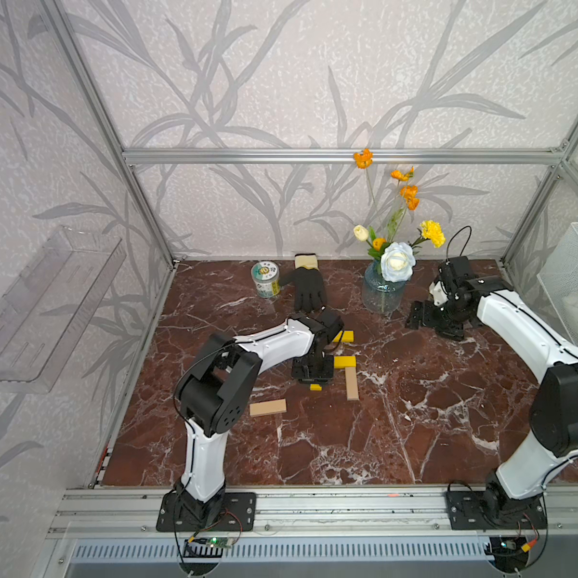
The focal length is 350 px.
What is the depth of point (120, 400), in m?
0.968
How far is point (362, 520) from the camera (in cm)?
74.1
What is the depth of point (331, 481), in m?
0.792
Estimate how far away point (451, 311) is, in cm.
74.3
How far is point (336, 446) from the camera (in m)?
0.843
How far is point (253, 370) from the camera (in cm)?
51.1
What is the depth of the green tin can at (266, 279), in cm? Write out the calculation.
Real size ≈ 12.1 cm
Edge pixels: (262, 260), (269, 298)
Size in the image = √((269 - 262)² + (298 - 260)²) = 39 px
Distance from the camera = focal length × real size / size in the image = 350 × 12.1 / 39 = 108.6 cm
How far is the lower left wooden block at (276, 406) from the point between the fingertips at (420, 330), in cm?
41.3
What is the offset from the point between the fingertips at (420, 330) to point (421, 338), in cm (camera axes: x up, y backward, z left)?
-4.0, -13.8, -3.9
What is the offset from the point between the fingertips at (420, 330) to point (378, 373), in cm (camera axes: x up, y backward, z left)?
-12.5, -6.3, 9.7
